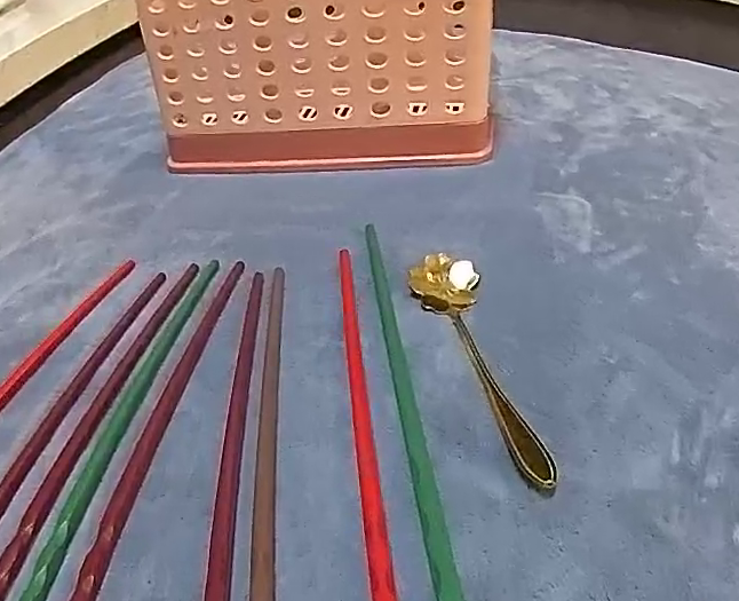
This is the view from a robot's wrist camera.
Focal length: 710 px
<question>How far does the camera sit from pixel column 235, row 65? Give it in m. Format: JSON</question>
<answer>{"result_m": 0.358}</answer>
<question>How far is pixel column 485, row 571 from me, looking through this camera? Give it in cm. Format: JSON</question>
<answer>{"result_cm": 18.7}</answer>
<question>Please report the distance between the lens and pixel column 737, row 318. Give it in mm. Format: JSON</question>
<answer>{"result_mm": 263}</answer>
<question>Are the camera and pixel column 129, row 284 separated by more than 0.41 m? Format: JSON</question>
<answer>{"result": false}</answer>
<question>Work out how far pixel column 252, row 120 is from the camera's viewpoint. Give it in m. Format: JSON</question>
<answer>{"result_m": 0.375}</answer>
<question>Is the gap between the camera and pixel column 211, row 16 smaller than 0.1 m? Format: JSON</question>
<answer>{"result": false}</answer>
